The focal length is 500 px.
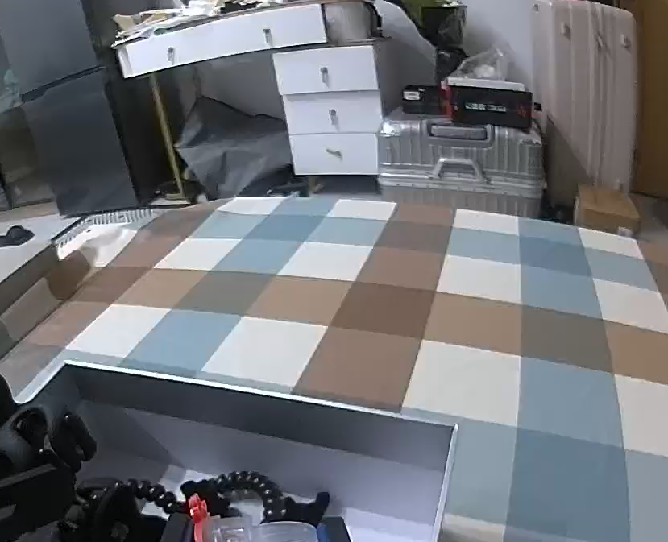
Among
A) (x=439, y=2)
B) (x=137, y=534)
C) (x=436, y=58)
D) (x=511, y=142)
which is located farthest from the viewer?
(x=436, y=58)

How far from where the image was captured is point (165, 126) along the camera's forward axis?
1.929 metres

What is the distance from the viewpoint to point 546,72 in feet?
4.618

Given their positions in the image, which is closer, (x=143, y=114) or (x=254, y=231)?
(x=254, y=231)

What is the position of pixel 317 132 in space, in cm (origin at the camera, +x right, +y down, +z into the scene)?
(-4.4, -49.7, 172.6)

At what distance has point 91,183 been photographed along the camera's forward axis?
6.641 ft

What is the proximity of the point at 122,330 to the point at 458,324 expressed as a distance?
248 mm

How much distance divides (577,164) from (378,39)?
2.495ft

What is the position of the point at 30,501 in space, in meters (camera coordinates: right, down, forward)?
(-0.089, 0.064, 0.115)

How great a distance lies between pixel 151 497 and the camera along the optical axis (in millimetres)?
183

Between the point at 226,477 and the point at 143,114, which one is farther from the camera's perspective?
the point at 143,114

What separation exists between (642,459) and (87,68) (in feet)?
6.933

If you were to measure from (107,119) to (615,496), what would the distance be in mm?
2089

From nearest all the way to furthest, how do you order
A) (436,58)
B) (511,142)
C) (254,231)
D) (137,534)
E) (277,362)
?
(137,534), (277,362), (254,231), (511,142), (436,58)

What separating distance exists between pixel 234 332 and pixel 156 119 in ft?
6.516

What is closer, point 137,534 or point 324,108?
point 137,534

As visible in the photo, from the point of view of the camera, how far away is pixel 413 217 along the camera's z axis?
50.2 centimetres

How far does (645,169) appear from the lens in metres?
1.783

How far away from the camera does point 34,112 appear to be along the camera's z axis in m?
1.881

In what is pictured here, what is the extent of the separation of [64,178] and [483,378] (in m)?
2.244

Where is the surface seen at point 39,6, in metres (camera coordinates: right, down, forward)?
(-1.114, -1.208, 1.606)

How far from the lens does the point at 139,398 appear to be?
0.210m

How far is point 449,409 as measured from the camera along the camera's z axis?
26.1cm
